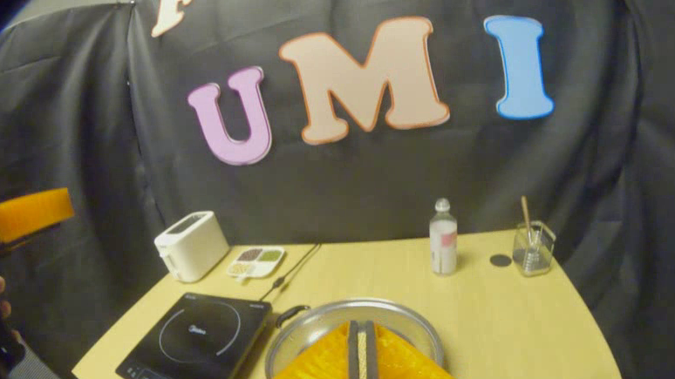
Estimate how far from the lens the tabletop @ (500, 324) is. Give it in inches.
About 15.6 inches.
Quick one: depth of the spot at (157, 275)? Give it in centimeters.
About 82.8 centimeters.
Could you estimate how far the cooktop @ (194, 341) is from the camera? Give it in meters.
About 0.399 meters.
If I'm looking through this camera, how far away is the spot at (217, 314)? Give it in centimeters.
About 48.0 centimeters.
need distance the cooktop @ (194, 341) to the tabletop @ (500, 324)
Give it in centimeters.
About 57.4 centimeters.
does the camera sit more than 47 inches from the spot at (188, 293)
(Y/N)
N.
